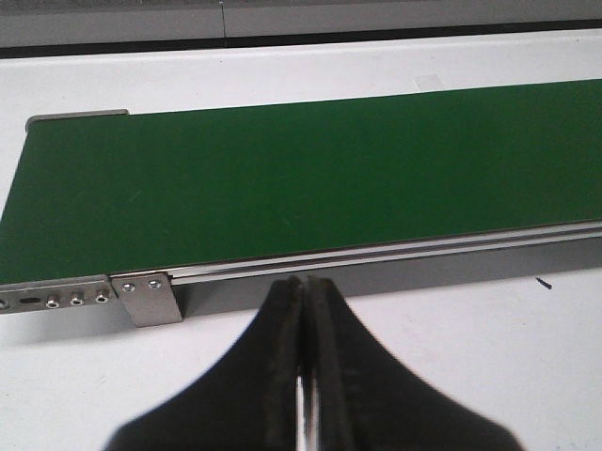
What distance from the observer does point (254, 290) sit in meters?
0.368

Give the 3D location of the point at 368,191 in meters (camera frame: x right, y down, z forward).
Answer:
(0.049, -0.011, 0.340)

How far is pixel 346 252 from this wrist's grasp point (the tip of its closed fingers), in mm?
197

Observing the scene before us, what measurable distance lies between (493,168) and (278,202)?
6.61 inches

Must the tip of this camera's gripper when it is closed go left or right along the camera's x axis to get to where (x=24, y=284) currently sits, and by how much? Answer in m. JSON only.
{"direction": "left", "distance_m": 0.167}

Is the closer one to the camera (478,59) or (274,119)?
(274,119)

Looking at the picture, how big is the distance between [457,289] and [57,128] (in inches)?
13.52

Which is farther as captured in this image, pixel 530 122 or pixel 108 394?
pixel 530 122

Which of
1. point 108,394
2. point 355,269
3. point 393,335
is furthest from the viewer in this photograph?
point 355,269

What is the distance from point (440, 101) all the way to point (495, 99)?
0.049m

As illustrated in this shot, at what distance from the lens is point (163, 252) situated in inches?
11.89

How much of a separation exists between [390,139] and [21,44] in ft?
1.453

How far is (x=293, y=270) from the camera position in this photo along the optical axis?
31.8 centimetres

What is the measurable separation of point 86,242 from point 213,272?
0.279 feet

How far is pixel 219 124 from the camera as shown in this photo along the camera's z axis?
0.380 metres

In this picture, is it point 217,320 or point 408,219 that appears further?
point 217,320

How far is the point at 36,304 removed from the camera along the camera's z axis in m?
0.292

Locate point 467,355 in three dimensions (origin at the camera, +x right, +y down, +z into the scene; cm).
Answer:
(12.1, 10.9, 34.1)

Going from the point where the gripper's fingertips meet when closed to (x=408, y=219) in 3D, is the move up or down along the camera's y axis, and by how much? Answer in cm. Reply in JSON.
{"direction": "up", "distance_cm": 2.4}

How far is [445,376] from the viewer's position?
1.088 feet

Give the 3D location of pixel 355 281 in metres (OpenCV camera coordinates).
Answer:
(0.043, 0.061, 0.377)

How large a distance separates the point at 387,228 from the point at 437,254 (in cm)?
4.4

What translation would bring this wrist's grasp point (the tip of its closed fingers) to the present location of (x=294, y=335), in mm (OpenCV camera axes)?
(-1, -9, -32)

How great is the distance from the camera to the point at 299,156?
36.1 centimetres

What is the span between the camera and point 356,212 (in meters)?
0.327

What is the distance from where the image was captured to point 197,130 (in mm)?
375

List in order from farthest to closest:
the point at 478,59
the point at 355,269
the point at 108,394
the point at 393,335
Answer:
the point at 478,59
the point at 355,269
the point at 393,335
the point at 108,394
